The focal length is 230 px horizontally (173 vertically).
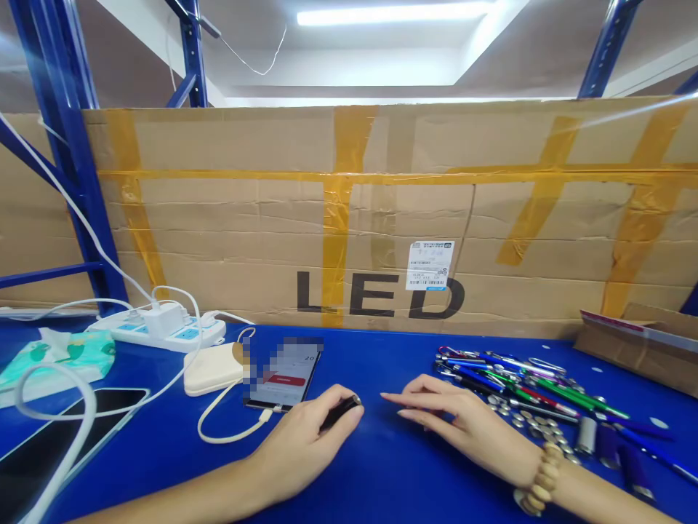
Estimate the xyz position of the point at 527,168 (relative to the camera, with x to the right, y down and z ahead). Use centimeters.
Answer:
(29.1, -20.4, 41.4)

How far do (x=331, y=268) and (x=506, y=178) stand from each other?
0.353 meters

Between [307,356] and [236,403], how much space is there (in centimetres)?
12.5

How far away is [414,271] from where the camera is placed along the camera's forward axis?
18.01 inches

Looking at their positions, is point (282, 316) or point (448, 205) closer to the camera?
point (448, 205)

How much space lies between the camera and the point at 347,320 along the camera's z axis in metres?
0.491

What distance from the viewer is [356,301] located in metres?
0.479

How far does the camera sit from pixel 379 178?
0.402 metres

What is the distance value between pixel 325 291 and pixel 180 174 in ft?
1.289

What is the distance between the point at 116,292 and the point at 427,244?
0.639 m

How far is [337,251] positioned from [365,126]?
27.7 centimetres

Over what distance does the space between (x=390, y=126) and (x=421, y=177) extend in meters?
0.119

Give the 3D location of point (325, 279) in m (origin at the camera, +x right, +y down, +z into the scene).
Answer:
(-0.048, 0.048, 0.459)

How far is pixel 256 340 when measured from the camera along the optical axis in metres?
0.411

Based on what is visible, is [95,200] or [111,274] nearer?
[95,200]

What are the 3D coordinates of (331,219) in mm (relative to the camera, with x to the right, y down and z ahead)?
(-34, -100, 414)

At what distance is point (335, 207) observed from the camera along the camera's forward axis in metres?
0.408

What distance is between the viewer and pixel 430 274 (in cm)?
46.1

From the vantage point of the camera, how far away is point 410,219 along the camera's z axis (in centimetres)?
41.7

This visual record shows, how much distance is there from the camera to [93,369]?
283 mm

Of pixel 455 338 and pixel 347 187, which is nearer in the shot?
pixel 347 187
